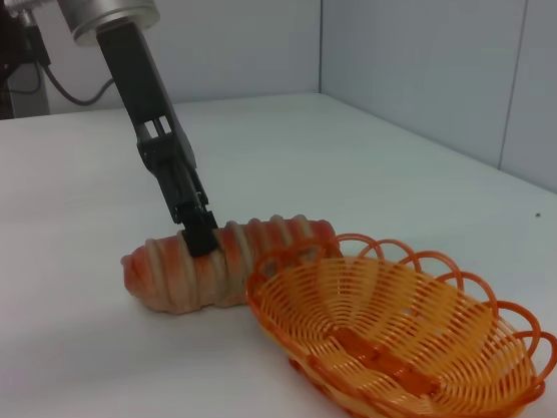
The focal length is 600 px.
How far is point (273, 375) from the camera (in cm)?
33.0
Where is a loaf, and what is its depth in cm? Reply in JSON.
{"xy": [171, 277], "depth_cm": 36.3}
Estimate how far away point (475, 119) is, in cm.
66.9
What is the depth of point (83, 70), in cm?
80.6
